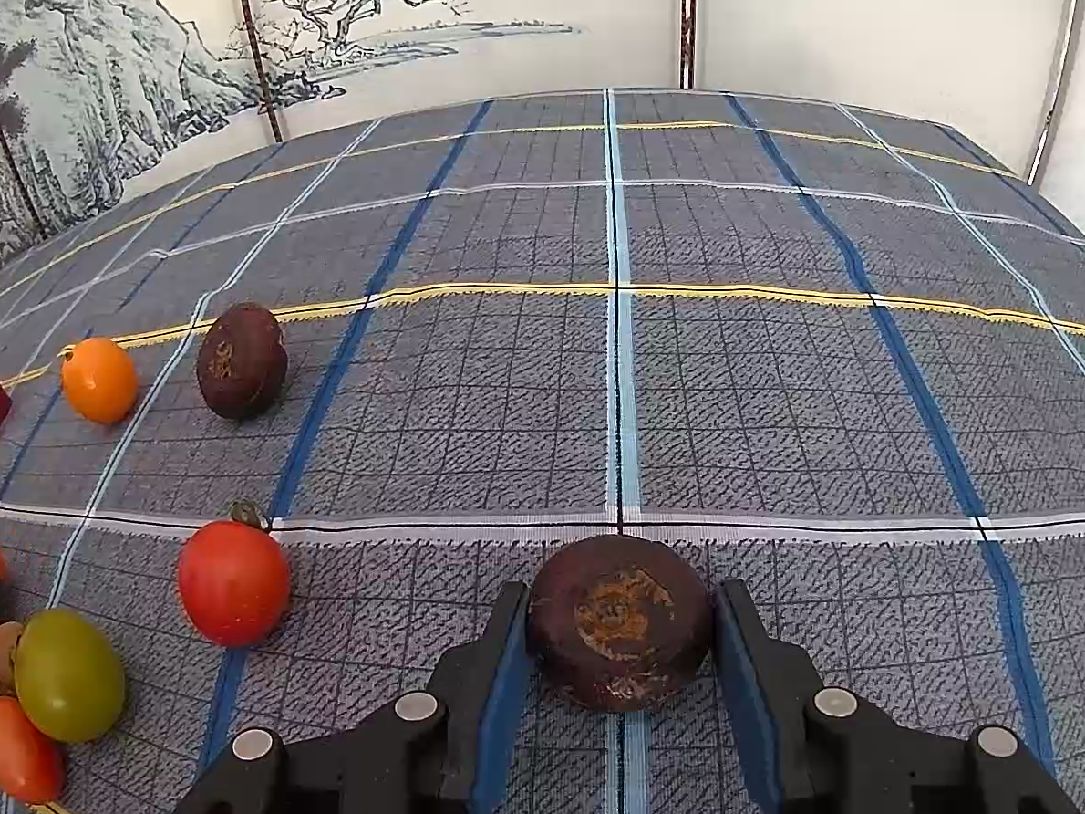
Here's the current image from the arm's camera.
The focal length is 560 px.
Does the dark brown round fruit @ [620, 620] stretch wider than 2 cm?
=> yes
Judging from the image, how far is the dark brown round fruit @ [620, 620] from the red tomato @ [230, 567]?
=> approximately 9.2 cm
